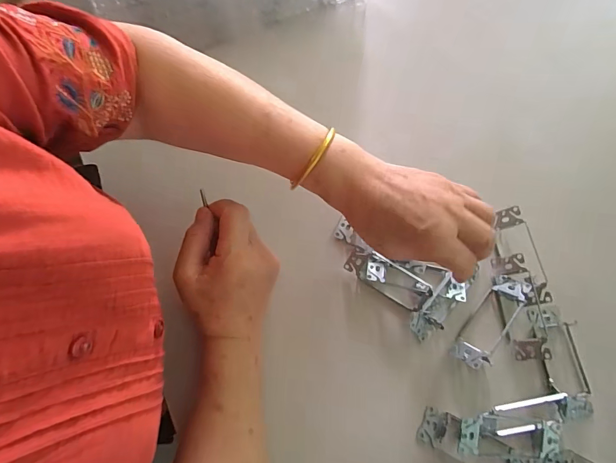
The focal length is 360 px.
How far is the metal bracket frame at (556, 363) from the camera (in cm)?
36.4
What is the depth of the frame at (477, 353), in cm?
37.5
